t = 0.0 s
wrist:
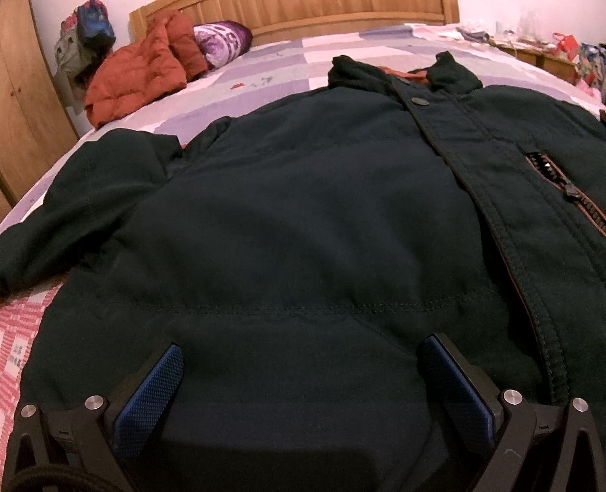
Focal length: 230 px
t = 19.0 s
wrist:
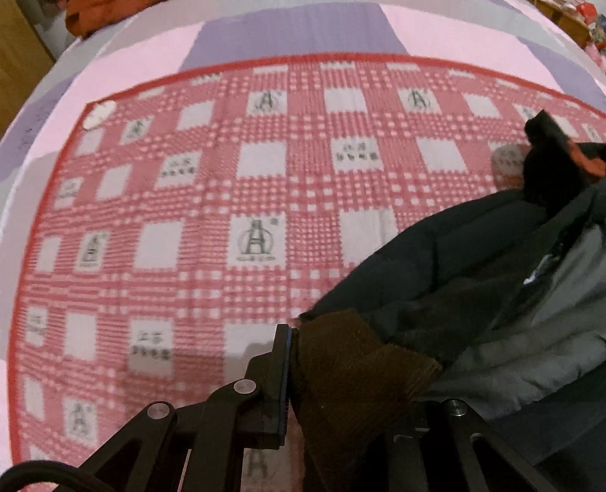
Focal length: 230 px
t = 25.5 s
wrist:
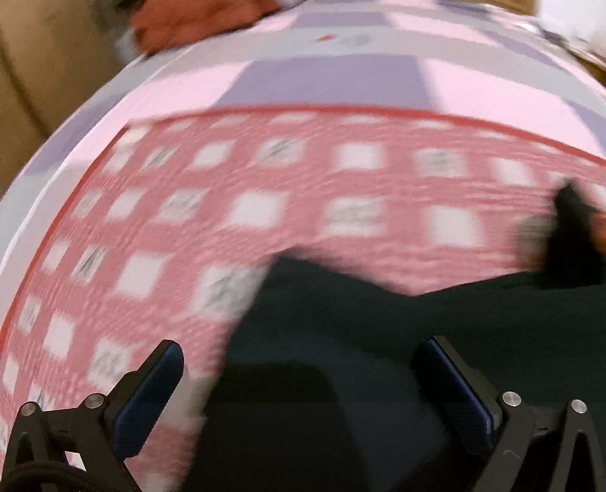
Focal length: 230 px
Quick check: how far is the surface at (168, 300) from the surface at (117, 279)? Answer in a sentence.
The actual distance between the surface at (168, 300) and the surface at (117, 279) is close to 2.5 in.
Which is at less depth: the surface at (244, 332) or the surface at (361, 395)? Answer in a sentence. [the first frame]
Between the surface at (244, 332) and the surface at (361, 395), the one that comes first in depth is the surface at (361, 395).
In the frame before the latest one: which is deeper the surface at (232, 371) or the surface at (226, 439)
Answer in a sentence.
Looking at the surface at (232, 371) and the surface at (226, 439), the one further back is the surface at (232, 371).
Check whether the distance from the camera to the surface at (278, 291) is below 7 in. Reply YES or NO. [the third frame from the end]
YES
